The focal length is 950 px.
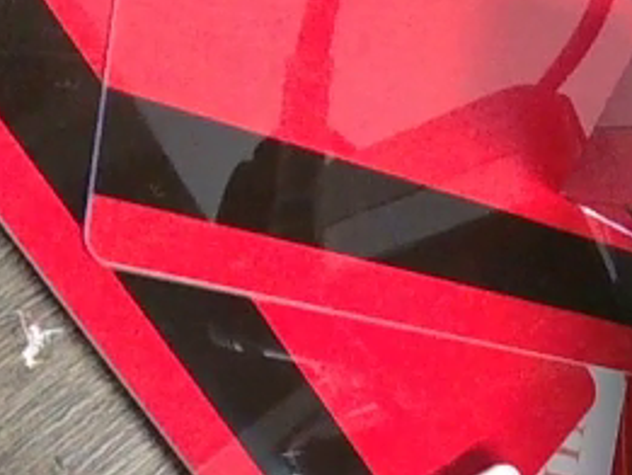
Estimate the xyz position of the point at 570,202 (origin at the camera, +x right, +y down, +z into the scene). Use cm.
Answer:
(3.5, -0.5, 13.3)

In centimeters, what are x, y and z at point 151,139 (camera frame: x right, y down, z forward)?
(-1.7, -1.0, 10.1)

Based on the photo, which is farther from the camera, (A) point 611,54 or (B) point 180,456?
(A) point 611,54

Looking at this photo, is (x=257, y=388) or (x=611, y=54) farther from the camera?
(x=611, y=54)

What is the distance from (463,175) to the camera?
4.86 inches

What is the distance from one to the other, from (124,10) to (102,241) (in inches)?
0.93

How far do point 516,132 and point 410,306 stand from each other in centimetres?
2.9

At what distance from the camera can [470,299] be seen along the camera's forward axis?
12.3cm

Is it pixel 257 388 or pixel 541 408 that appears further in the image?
pixel 541 408

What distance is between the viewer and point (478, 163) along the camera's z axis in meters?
0.12

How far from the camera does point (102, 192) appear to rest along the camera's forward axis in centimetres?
9.8

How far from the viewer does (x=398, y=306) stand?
0.12 m

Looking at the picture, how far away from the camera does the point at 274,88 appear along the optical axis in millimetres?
110

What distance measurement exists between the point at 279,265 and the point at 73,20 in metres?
0.03

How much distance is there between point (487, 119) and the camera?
0.416ft

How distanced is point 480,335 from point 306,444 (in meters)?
0.03

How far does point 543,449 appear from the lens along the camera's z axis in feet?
0.42

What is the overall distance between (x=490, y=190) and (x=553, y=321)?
0.02 metres

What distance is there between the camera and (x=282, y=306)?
0.11 meters

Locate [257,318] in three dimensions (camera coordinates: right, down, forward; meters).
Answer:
(-0.006, 0.009, 0.106)

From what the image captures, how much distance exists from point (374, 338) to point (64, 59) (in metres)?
0.05
